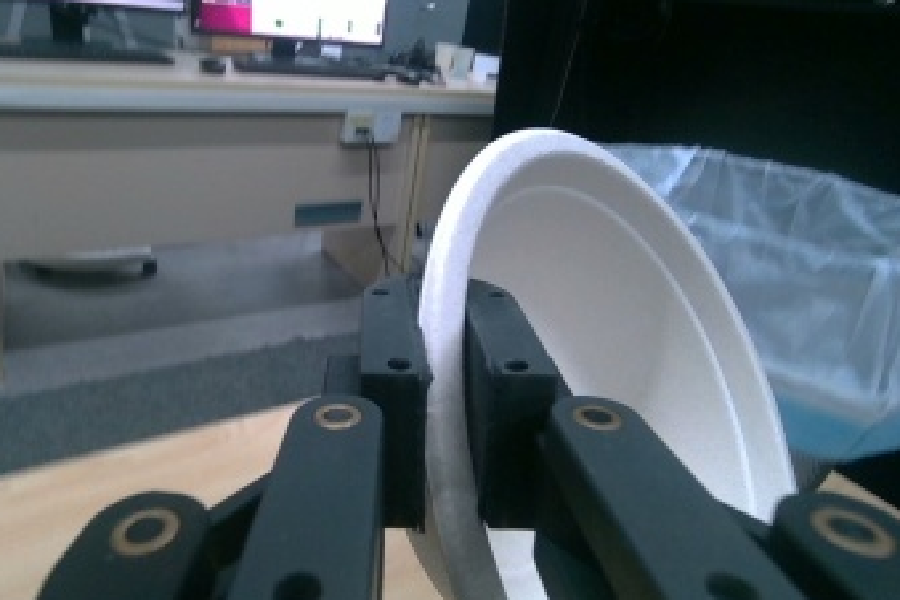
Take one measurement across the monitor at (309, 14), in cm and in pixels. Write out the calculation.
Real size ≈ 60.3 cm
Edge pixels: (192, 14), (386, 14)
Size in pixels = 386 - 192 = 194 px
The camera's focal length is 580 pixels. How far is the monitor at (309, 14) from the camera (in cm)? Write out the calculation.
Distance = focal length * real size / size in pixels = 580 * 60.3 / 194 = 180.3 cm
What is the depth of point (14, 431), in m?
1.292
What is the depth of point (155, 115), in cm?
134.4
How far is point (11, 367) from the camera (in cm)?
148.6
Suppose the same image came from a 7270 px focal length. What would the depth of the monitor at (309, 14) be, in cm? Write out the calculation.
Distance = focal length * real size / size in pixels = 7270 * 60.3 / 194 = 2259.7 cm
